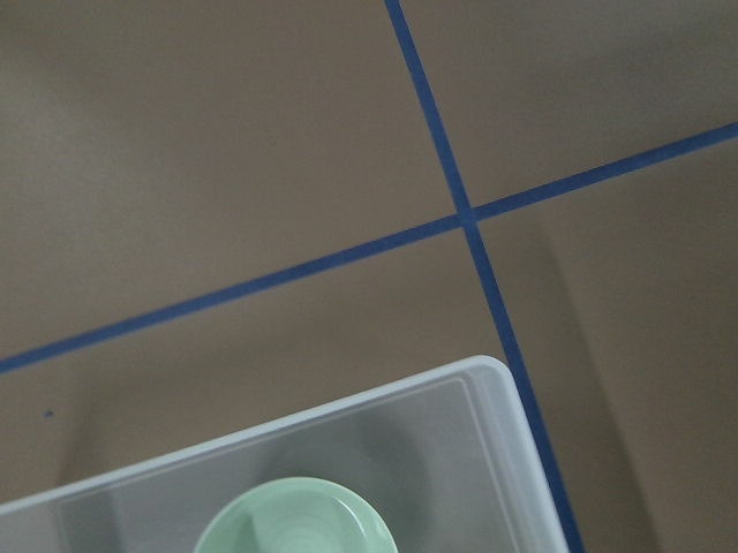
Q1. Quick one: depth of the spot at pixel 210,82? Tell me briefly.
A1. Close to 39.2 cm.

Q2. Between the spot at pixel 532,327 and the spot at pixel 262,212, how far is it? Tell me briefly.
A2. I'd say 20.0 cm.

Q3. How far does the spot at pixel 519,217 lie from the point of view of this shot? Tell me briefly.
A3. 36.1 cm from the camera.

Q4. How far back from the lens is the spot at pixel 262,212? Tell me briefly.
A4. It's about 37.7 cm away.

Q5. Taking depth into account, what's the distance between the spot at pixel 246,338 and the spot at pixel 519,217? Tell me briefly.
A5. The distance is about 20.3 cm.

